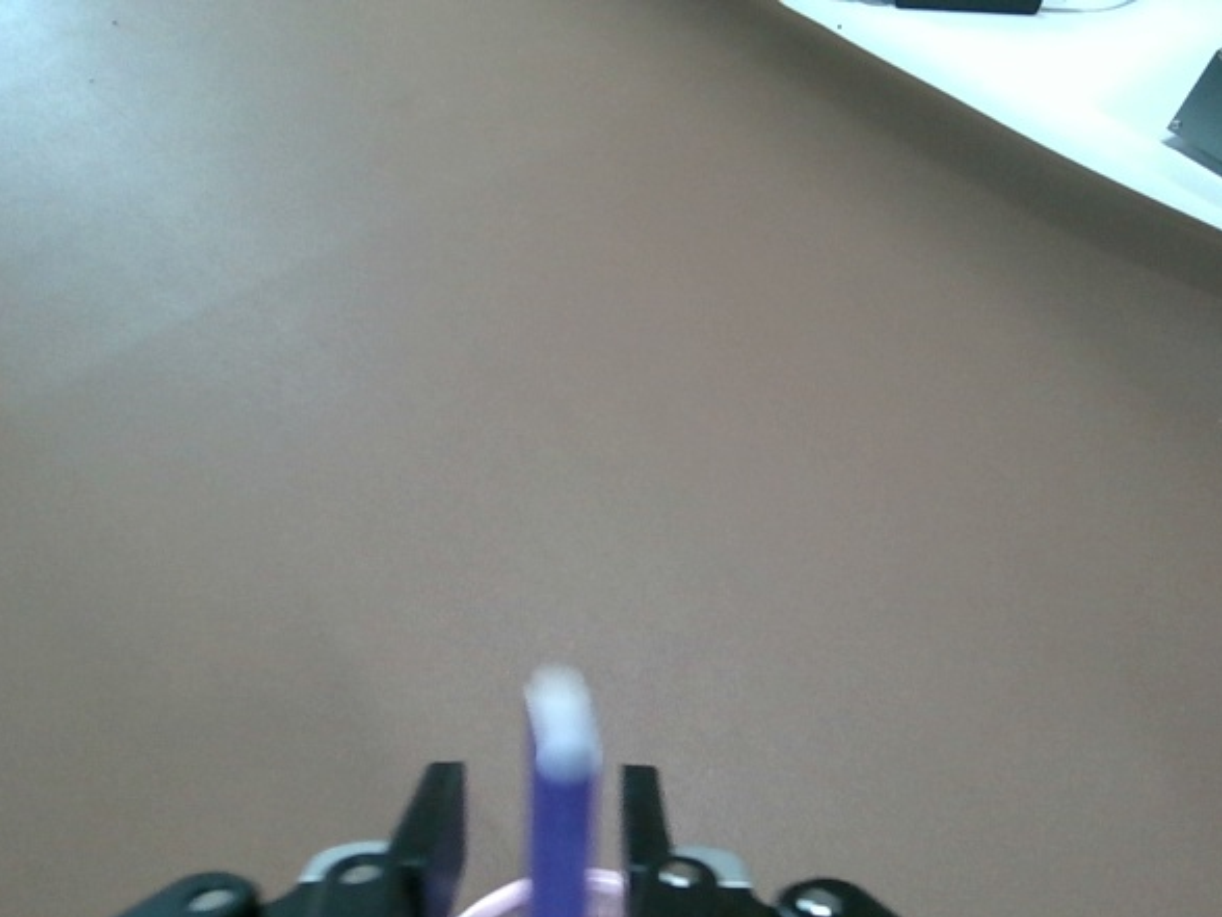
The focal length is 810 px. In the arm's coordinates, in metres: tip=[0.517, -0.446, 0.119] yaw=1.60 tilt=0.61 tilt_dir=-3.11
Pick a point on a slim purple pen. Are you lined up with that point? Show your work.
Slim purple pen: pixel (560, 859)
Going straight down, the gripper lands at: (539, 812)
Error right in the image ≈ 0.005 m
Error up in the image ≈ -0.010 m
Image right, in the arm's axes = (cos(yaw), sin(yaw)) = (cos(1.60), sin(1.60)) = (-0.029, 1.000)
Image up, in the arm's axes = (-sin(yaw), cos(yaw)) = (-1.000, -0.029)
Move = error right × image right + error up × image up = 0.005 × (-0.029, 1.000) + (-0.010) × (-1.000, -0.029) = (0.010, 0.005) m
New position = tip + move = (0.517, -0.446) + (0.010, 0.005) = (0.527, -0.441) m
Length of the move = √(0.010² + 0.005²) = 0.011 m
Lined up (within 0.02 m)? 0.011 < 0.02, so yes
